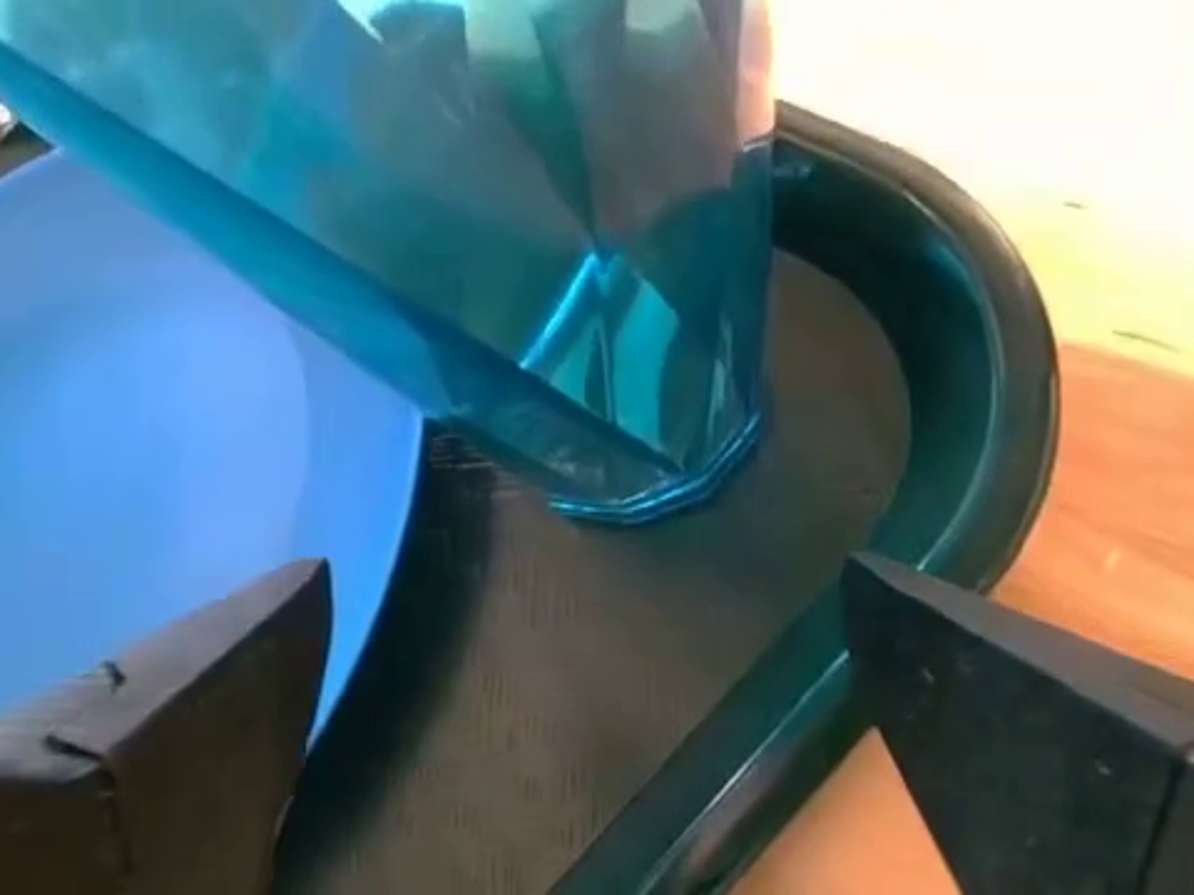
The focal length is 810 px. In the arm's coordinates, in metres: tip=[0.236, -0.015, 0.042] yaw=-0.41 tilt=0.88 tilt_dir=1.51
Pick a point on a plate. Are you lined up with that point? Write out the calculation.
Plate: pixel (65, 438)
Spot straight below the gripper: (683, 664)
Gap right in the picture ≈ -0.178 m
Gap up in the picture ≈ 0.078 m
Picture right, in the arm's axes = (cos(yaw), sin(yaw)) = (cos(-0.41), sin(-0.41)) = (0.917, -0.399)
Picture up, in the arm's axes = (-sin(yaw), cos(yaw)) = (0.399, 0.917)
Move = gap right · picture right + gap up · picture up = -0.178 · (0.917, -0.399) + 0.078 · (0.399, 0.917) = (-0.132, 0.143) m
Goal = tip + move = (0.236, -0.015) + (-0.132, 0.143) = (0.104, 0.128) m
Distance to move = √((-0.132)² + 0.143²) = 0.195 m
Lined up (within 0.02 m)? 0.195 ≥ 0.02, so no
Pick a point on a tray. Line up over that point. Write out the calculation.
Tray: pixel (595, 722)
Spot straight below the gripper: (683, 664)
Gap right in the picture ≈ -0.018 m
Gap up in the picture ≈ -0.010 m
Picture right, in the arm's axes = (cos(yaw), sin(yaw)) = (cos(-0.41), sin(-0.41)) = (0.917, -0.399)
Picture up, in the arm's axes = (-sin(yaw), cos(yaw)) = (0.399, 0.917)
Move = gap right · picture right + gap up · picture up = -0.018 · (0.917, -0.399) + (-0.010) · (0.399, 0.917) = (-0.020, -0.002) m
Goal = tip + move = (0.236, -0.015) + (-0.020, -0.002) = (0.216, -0.017) m
Distance to move = √((-0.020)² + (-0.002)²) = 0.02010 m
Lined up already (within 0.02 m)? 0.02010 ≥ 0.02, so no
